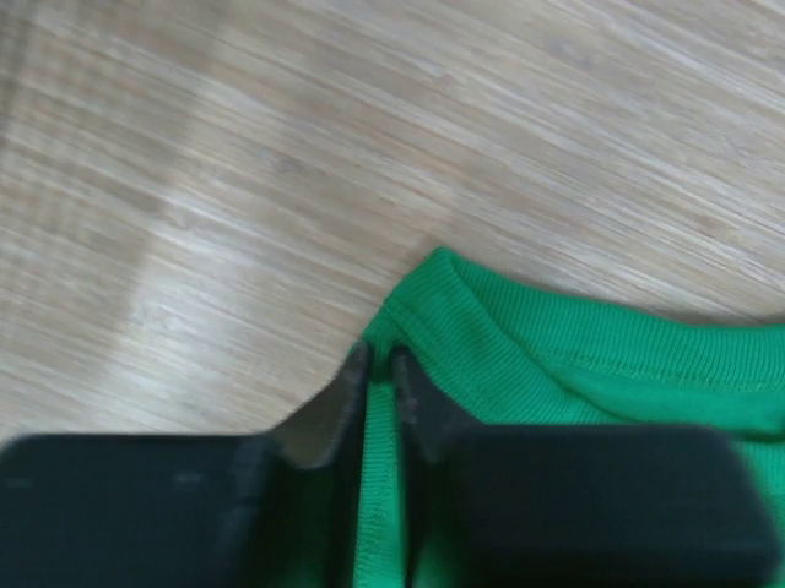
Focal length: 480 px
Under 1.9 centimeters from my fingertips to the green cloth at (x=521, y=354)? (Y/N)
N.
